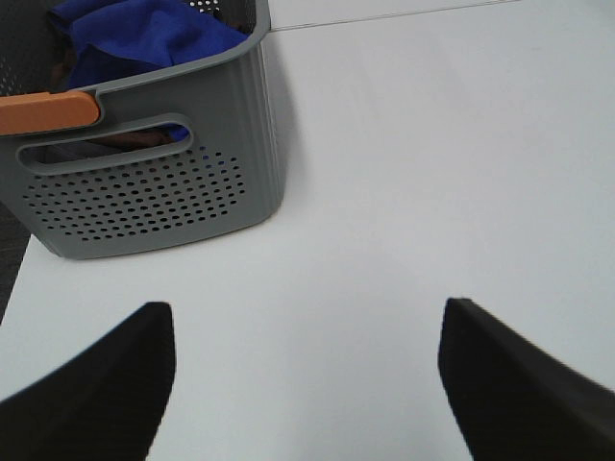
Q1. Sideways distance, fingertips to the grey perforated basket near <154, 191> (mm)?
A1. left: 119

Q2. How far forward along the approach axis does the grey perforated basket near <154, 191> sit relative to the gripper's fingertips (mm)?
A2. 264

